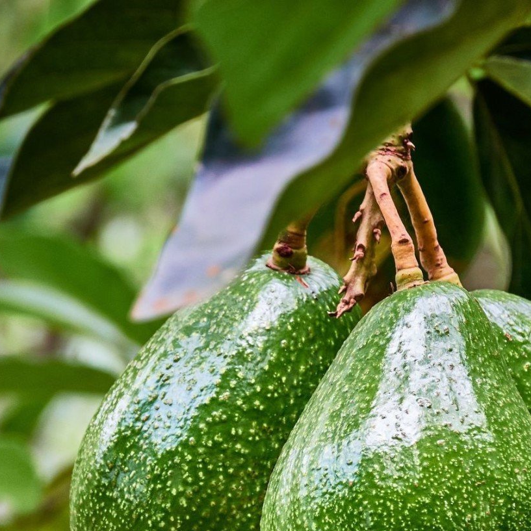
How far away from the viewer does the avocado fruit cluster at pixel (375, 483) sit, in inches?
Roughly 16.6in
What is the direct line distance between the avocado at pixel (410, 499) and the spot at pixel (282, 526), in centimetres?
Roughly 4.1cm
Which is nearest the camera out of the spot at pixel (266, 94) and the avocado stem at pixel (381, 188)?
The spot at pixel (266, 94)
